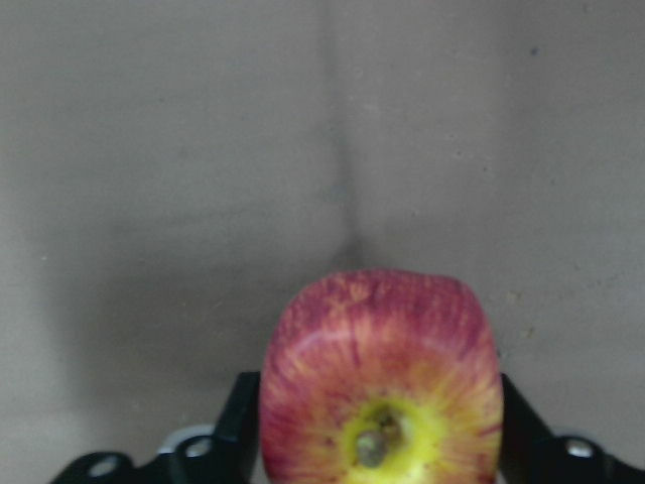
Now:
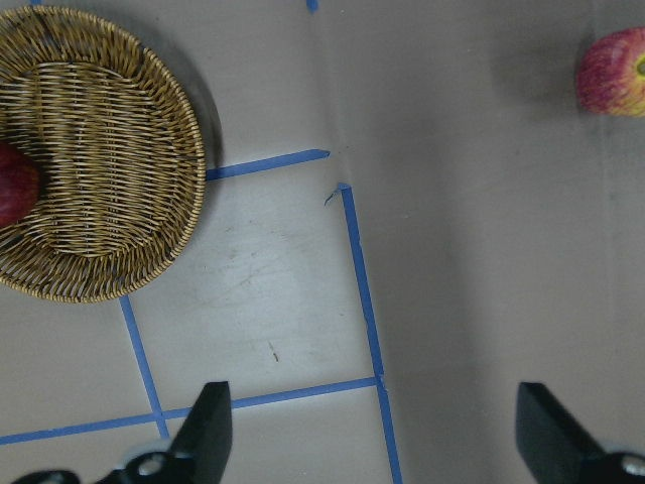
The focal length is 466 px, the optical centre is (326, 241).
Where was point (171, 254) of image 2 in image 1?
out of view
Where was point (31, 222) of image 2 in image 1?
out of view
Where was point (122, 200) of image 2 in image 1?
out of view
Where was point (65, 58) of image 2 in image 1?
out of view
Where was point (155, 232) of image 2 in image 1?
out of view
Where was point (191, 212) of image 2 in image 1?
out of view
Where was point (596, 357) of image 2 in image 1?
out of view
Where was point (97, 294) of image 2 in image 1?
out of view
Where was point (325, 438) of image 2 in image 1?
out of view
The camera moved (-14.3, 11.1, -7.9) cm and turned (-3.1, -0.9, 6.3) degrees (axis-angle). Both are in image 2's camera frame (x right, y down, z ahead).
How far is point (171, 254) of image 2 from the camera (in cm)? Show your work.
Match in image 1: out of view, so can't triangulate
Depth by eye: about 42.4 cm
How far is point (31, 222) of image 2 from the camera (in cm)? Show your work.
Match in image 1: out of view, so can't triangulate
Depth by eye: about 45.8 cm
